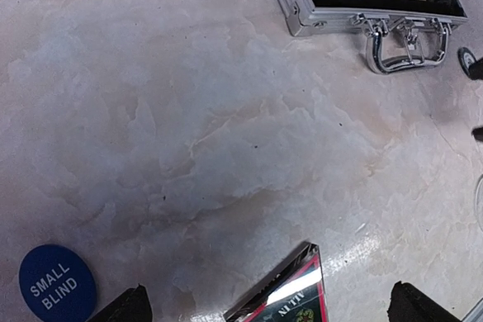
Prompt: Would you say the blue button at (55, 280) is left or right of the gripper? Reply in plain English.
Response: Easy: left.

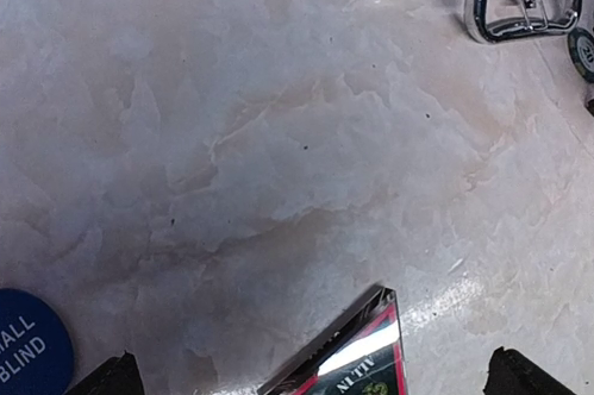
Prompt: Would you say the blue button at (16, 340) is left or right of the gripper? Reply in plain English.
Response: Easy: left.

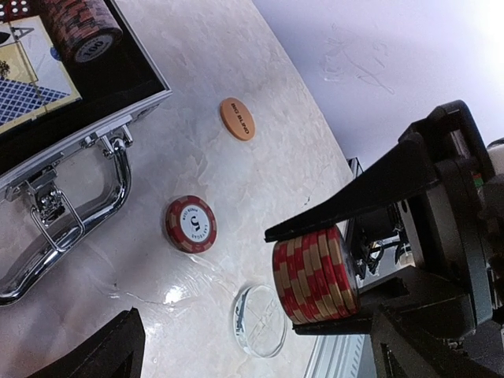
Prompt: Would you say the chrome handle at (37, 259) is left or right of the gripper? Reply in plain English.
Response: Easy: left.

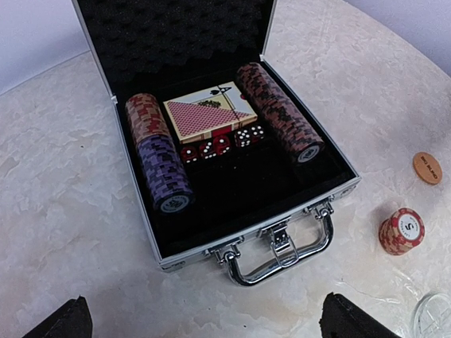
Prompt: Would you say the case at (167, 41) is left or right of the gripper? Reply in plain English.
Response: Easy: left.

